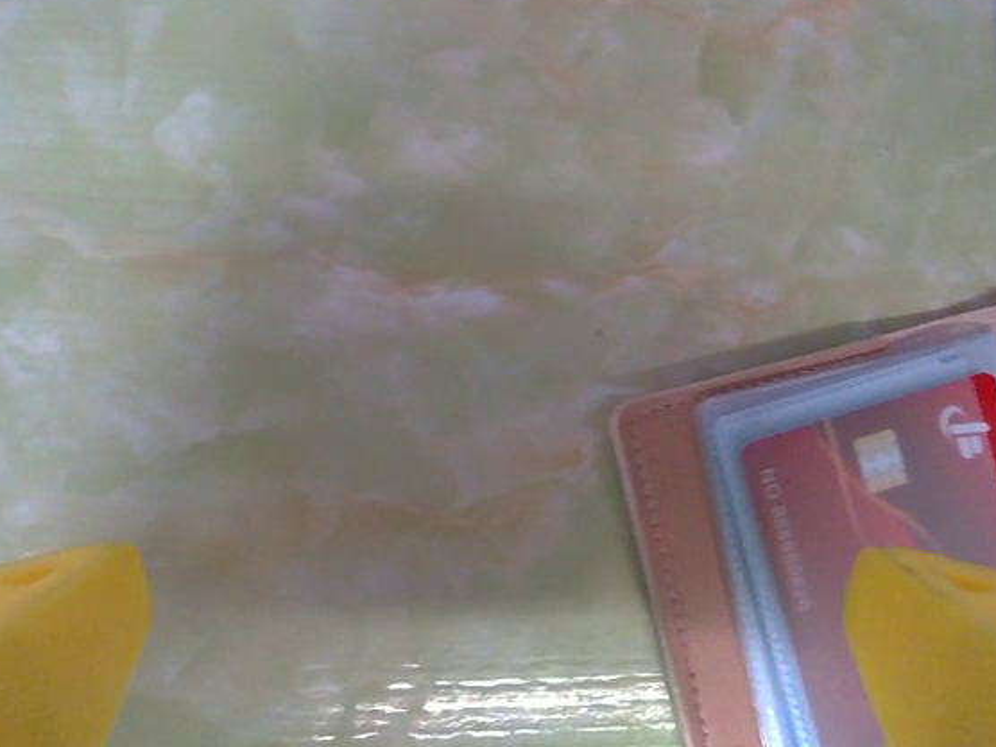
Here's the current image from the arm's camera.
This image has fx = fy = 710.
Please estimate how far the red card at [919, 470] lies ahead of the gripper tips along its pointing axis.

1.4 inches or so.

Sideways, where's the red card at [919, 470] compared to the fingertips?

Maybe 3.2 inches right.

